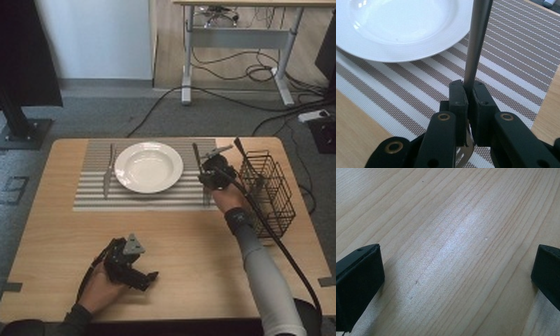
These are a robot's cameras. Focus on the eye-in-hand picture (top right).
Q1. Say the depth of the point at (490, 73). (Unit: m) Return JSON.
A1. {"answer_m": 0.204}

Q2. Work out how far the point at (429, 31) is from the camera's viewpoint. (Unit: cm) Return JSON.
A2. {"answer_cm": 22.2}

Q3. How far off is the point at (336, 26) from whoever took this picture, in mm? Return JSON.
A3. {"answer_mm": 190}

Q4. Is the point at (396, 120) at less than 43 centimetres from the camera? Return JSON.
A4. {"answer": true}

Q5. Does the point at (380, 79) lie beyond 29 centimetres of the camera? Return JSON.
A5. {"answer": false}

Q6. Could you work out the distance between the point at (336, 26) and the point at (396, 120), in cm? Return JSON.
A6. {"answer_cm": 13.9}

